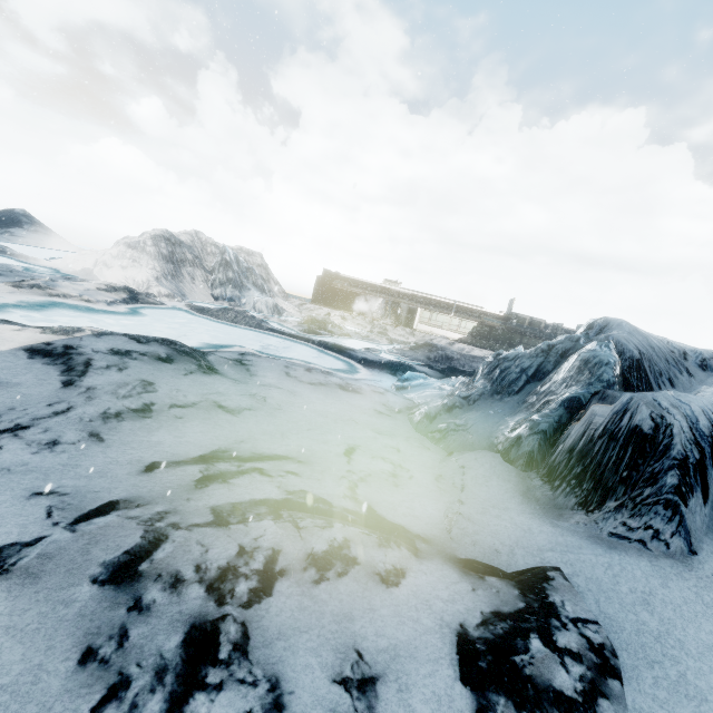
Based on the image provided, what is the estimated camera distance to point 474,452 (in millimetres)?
9758

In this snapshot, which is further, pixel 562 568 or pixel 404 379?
pixel 404 379

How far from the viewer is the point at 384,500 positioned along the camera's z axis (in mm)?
6910

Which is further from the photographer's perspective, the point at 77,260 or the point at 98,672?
the point at 77,260

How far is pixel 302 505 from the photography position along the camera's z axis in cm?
561

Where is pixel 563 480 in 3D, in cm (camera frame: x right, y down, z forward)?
(438, 263, 756)

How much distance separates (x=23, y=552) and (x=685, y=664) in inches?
296

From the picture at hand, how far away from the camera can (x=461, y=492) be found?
26.4 feet

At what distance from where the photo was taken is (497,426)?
10219mm

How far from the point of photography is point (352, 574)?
4.56 meters

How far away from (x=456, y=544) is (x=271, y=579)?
3367 mm

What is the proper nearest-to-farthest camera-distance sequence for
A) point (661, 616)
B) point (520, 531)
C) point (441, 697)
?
point (441, 697) < point (661, 616) < point (520, 531)

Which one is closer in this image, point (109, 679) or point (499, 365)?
point (109, 679)

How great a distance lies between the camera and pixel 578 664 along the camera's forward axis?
12.8 feet

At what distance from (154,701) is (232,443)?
5.19 metres

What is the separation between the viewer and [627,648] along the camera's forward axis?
4.17 metres

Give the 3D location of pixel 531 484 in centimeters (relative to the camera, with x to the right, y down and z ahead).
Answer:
(402, 292, 817)

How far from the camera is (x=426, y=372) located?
20938 mm

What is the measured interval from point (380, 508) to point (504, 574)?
2206 mm

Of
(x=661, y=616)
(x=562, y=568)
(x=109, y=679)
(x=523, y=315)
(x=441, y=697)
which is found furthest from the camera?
(x=523, y=315)

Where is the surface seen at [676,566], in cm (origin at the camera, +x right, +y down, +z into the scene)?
(466, 305, 518)

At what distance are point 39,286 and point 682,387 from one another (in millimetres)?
27951

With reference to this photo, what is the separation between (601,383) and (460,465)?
3.97 m
